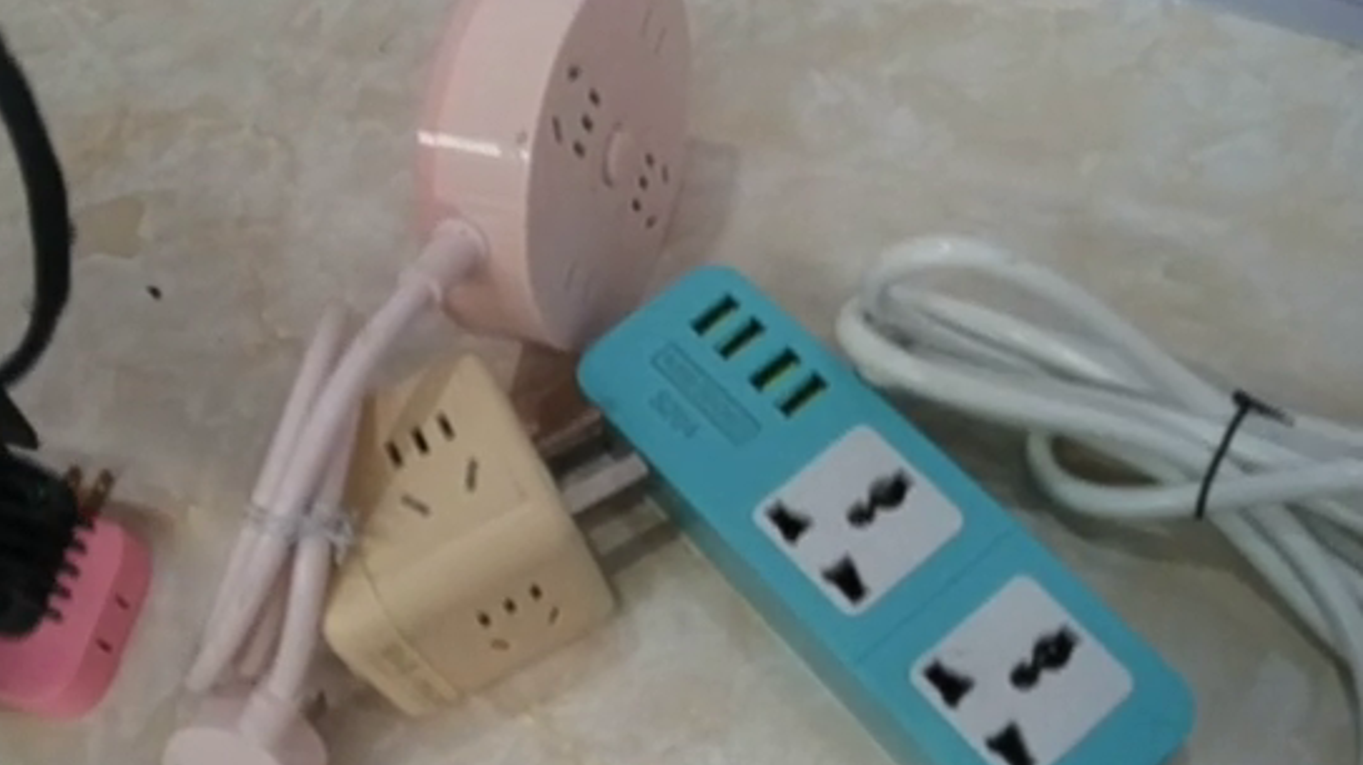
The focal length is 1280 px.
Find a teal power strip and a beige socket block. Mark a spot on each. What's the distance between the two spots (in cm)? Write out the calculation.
Teal power strip: at (1015, 696), depth ~ 24.7 cm
Beige socket block: at (468, 578), depth ~ 26.3 cm
Difference across the image ~ 11.2 cm
Depth difference = 26.3 - 24.7 = 1.6 cm
Straight-line distance = sqrt(difference across the image**2 + depth difference**2) = sqrt(11.2**2 + 1.6**2) = 11.3 cm
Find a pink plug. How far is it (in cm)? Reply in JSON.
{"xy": [53, 675], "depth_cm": 32.4}
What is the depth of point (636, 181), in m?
0.316
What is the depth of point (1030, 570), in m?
0.257
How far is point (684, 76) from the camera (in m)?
0.321
